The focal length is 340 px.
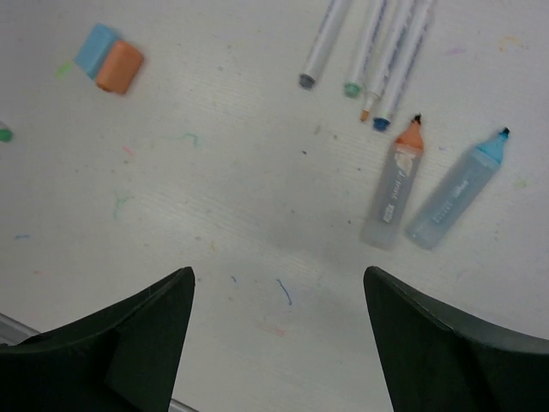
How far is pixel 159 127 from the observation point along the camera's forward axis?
0.290m

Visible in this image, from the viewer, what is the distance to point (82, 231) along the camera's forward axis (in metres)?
0.310

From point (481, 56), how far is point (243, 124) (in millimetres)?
186

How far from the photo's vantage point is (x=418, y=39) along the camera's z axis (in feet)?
0.795

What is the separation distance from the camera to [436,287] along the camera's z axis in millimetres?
260

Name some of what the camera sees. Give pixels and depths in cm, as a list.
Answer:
- fat orange cap (118, 68): 27.6 cm
- fat light blue cap (97, 47): 27.7 cm

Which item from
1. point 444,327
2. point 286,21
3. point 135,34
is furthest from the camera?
point 135,34

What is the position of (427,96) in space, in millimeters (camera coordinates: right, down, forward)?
(110, -86, 252)

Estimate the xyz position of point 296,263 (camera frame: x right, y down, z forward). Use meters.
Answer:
(0.012, 0.043, 0.278)

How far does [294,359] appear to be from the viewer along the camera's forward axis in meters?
0.283

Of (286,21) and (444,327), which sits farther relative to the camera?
(286,21)

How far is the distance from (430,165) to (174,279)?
0.690 ft

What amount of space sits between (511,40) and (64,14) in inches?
14.52

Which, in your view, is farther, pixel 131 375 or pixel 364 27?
pixel 364 27

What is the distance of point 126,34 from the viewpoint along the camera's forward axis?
0.952 feet

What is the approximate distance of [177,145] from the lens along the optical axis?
289mm

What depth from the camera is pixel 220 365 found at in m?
0.295

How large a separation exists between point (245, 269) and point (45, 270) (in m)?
0.200
